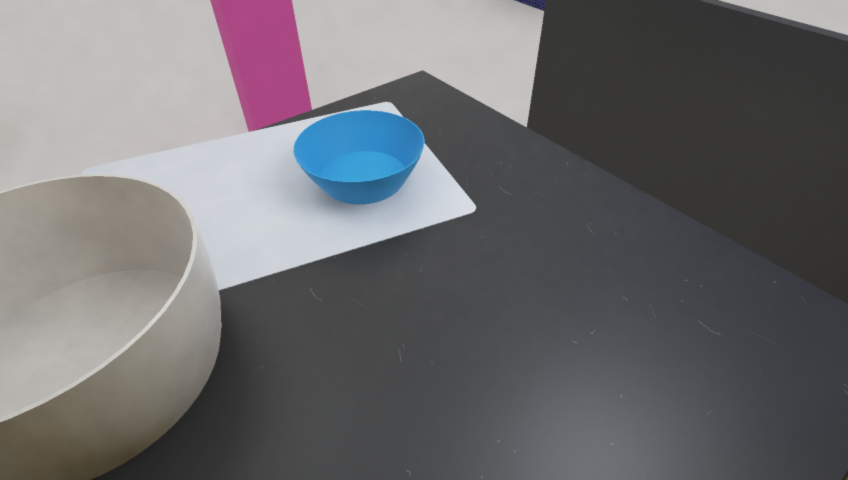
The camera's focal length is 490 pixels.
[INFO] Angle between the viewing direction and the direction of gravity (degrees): 46°
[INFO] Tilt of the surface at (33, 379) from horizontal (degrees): 0°
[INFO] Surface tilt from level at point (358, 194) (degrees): 63°
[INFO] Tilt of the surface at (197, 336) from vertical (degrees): 5°
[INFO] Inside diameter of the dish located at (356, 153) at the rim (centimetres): 13.7 cm
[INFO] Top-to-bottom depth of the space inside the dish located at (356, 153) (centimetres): 4.3 cm
